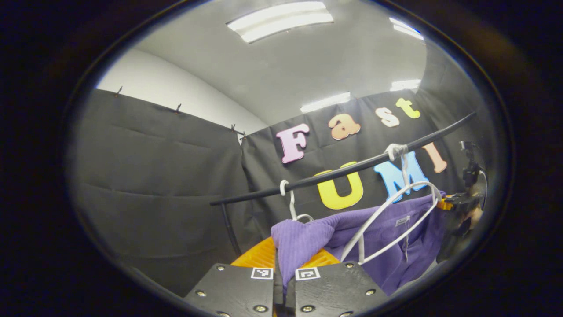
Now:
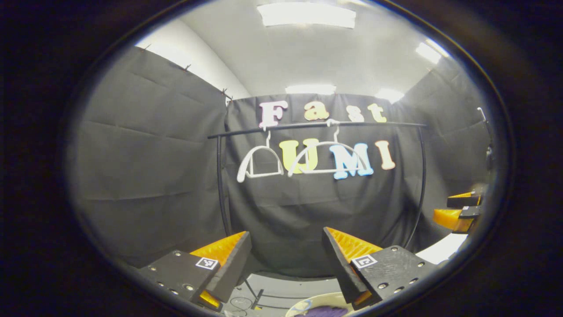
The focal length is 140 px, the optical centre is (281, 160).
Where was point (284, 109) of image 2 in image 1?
[306, 133]
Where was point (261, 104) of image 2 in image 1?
[278, 133]
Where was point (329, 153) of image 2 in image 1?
[375, 175]
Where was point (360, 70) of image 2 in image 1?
[363, 70]
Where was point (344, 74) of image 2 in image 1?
[351, 80]
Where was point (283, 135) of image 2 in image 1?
[314, 166]
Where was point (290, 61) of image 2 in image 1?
[295, 82]
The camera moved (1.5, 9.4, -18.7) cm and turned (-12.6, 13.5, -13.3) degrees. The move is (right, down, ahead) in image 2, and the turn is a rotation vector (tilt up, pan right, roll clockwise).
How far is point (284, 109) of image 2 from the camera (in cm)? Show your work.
Match in image 1: (306, 133)
Lens distortion: too large to triangulate
Depth by eye: about 146.9 cm
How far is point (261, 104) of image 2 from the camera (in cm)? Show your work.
Match in image 1: (278, 133)
Lens distortion: too large to triangulate
Depth by eye: about 151.1 cm
